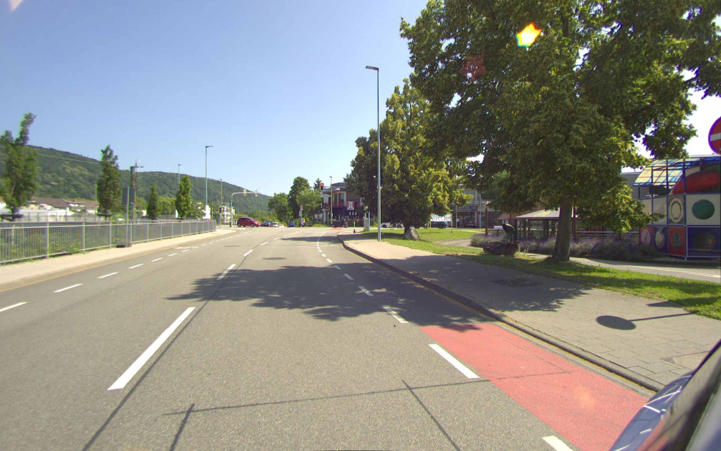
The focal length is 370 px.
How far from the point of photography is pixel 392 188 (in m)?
25.5

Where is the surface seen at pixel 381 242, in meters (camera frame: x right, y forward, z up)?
(1.41, 20.13, -1.13)

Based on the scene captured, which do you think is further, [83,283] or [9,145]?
[9,145]

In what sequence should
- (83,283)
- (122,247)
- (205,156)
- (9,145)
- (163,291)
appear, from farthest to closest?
(205,156), (122,247), (9,145), (83,283), (163,291)

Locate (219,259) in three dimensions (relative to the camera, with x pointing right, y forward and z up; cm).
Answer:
(-503, 1374, -134)

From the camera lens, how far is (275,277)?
945cm

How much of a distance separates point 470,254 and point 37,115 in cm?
1775

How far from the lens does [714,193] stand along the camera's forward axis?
1425 cm

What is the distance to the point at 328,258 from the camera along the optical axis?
14.1m

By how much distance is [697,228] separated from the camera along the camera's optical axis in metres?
14.4

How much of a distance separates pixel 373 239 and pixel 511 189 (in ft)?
42.4

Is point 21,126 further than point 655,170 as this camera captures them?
No

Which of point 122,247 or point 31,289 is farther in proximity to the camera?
point 122,247

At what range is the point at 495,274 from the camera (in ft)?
29.2

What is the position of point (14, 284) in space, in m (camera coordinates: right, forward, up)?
(-8.07, 8.83, -1.45)

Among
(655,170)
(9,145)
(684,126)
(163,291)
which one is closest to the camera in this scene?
(163,291)

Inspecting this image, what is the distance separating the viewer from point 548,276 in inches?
332

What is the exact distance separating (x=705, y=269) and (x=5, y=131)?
2499 centimetres

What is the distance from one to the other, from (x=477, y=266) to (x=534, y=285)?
3003 mm

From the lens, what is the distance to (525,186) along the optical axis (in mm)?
8072

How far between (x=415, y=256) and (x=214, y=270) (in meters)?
6.69

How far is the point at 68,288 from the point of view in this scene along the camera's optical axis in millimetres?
8344

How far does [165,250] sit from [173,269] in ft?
27.7
